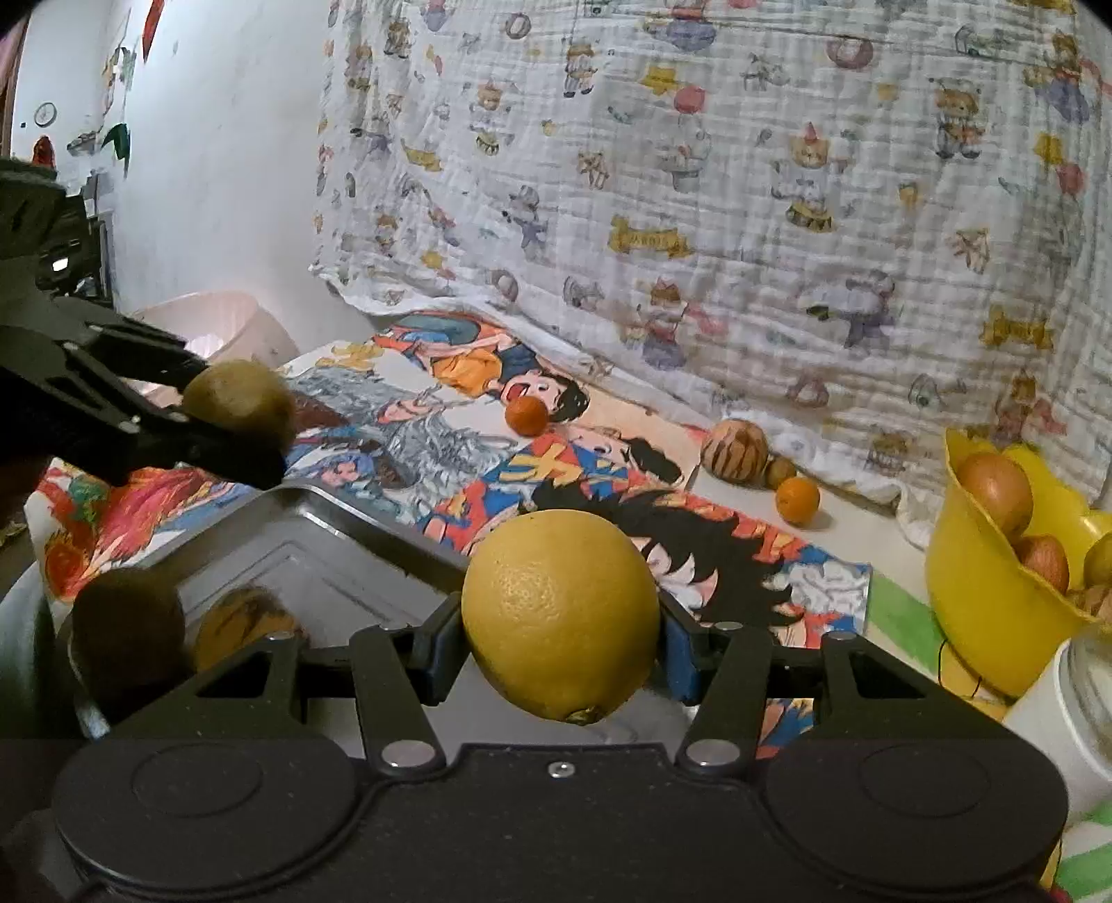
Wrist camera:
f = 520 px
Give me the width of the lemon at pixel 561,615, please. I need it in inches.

1.9 inches

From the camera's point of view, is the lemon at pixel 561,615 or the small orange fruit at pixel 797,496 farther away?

The small orange fruit is further.

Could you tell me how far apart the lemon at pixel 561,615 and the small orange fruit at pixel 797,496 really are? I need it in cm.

29.0 centimeters

